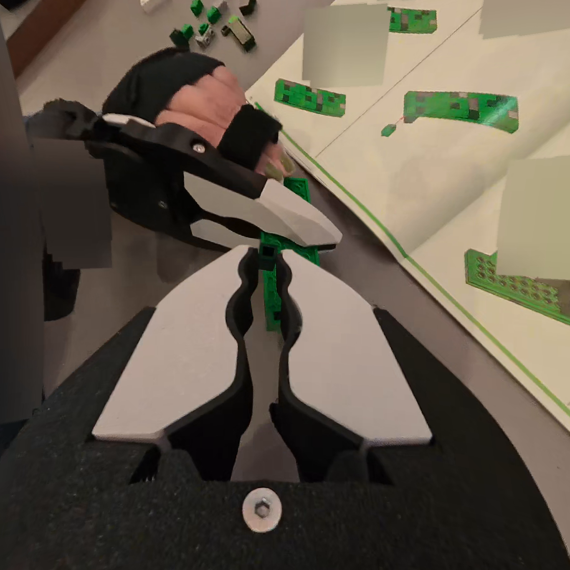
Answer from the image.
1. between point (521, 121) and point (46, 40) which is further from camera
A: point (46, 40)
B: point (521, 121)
A
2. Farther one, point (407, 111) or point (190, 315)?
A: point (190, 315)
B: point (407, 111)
B
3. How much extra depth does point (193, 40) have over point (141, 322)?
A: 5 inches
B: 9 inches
B
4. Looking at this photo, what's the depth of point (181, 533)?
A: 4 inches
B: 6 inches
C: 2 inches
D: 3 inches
C
